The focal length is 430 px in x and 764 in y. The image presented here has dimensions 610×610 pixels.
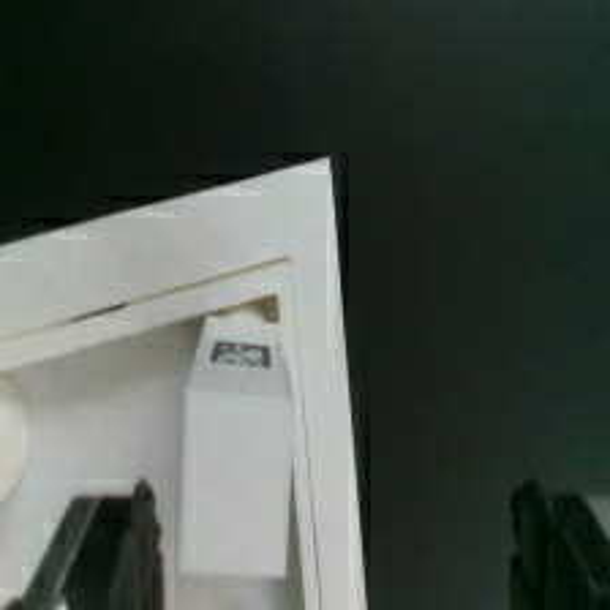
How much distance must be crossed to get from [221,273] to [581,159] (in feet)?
0.622

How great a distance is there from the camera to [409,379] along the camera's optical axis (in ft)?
0.739

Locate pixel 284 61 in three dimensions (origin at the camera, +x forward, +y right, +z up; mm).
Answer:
(205, -12, 64)

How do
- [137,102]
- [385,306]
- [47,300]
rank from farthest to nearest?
1. [385,306]
2. [137,102]
3. [47,300]

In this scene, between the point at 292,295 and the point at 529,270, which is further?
the point at 529,270

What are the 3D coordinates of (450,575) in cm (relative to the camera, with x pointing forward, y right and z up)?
(23.7, 7.8, -8.5)

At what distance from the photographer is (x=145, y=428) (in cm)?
20.9

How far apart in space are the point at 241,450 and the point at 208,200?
2.94 inches

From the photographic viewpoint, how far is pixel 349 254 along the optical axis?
0.216 metres

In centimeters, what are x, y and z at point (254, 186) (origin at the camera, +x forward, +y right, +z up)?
(18.0, -2.3, 2.7)

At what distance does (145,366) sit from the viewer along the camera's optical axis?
0.677 feet

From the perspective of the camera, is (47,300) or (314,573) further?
(314,573)

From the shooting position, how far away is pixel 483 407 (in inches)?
9.13

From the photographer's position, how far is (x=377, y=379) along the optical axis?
0.731 feet

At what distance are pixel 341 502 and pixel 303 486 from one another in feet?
0.060

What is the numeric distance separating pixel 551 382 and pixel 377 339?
99mm

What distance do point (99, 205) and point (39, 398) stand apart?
0.058 m

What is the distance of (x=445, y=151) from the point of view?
0.716ft

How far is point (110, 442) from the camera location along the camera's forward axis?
0.679 feet

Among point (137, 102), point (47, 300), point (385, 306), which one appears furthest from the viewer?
point (385, 306)

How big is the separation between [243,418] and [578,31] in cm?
21.0

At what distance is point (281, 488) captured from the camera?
0.127 m

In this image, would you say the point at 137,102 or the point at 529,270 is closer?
the point at 137,102
